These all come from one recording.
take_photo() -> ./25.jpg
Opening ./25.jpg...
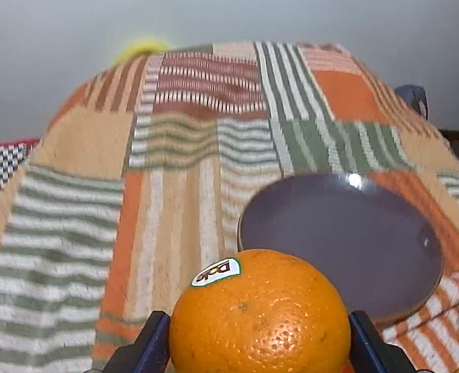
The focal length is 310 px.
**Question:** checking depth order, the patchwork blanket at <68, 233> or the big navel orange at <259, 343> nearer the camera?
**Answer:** The big navel orange.

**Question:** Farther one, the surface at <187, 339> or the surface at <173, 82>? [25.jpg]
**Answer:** The surface at <173, 82>.

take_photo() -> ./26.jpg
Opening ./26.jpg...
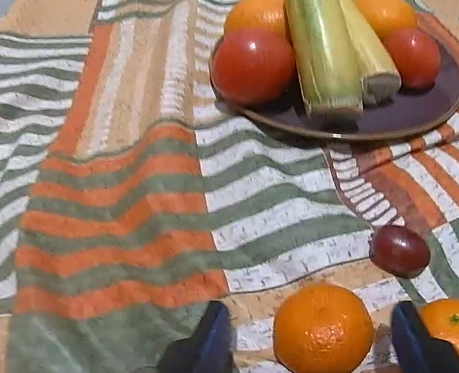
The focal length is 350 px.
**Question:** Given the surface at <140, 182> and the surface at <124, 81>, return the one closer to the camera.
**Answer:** The surface at <140, 182>.

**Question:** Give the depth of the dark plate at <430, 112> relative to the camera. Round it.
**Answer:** Roughly 8 inches.

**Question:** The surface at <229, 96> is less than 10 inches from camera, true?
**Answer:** Yes.

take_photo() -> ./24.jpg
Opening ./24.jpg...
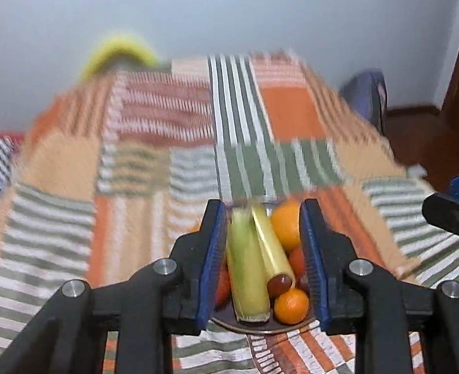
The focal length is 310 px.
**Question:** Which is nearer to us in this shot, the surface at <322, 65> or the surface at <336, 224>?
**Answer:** The surface at <336, 224>.

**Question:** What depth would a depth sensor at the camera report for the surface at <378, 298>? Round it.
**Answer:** Roughly 3 inches.

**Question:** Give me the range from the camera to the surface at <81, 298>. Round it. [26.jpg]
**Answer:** Roughly 6 inches.

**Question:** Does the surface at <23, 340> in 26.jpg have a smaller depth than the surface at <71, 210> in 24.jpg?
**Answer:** Yes.

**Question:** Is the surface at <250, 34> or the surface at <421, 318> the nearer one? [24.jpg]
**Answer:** The surface at <421, 318>.

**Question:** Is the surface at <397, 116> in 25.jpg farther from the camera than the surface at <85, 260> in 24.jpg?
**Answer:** Yes.

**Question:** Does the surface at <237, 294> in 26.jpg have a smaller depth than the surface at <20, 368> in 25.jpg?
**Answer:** Yes.

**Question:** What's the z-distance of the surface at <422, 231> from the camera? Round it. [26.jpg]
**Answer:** Roughly 6 inches.

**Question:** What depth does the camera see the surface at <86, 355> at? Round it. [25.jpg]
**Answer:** Roughly 7 inches.

